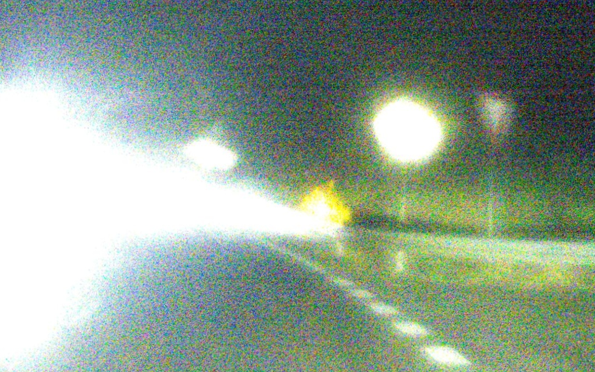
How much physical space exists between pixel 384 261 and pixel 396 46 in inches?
164

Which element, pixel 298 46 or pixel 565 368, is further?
pixel 298 46

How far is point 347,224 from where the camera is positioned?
37228mm

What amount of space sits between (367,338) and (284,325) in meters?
1.66

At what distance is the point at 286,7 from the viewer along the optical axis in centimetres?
3680

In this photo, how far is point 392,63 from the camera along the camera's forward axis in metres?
36.7

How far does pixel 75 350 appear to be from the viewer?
54.4 feet

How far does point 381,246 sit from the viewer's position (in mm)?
36764

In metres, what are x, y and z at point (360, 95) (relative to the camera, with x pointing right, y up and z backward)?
(1.23, 1.75, -36.77)

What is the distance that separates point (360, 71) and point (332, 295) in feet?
14.4

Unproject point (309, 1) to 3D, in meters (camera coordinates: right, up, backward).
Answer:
(0.23, 3.57, -36.74)

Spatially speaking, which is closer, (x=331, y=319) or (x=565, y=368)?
(x=565, y=368)

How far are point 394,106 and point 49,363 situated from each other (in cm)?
2198

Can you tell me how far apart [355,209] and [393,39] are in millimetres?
3396

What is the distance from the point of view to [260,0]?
36.7 metres

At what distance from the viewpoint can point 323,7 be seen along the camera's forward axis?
36677 mm

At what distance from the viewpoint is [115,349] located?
16984mm

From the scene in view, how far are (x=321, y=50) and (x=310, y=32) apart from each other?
0.41 m

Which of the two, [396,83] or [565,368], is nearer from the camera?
[565,368]

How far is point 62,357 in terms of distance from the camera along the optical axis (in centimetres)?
1612

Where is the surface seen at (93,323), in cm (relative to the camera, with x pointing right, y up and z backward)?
(-217, -146, -2000)
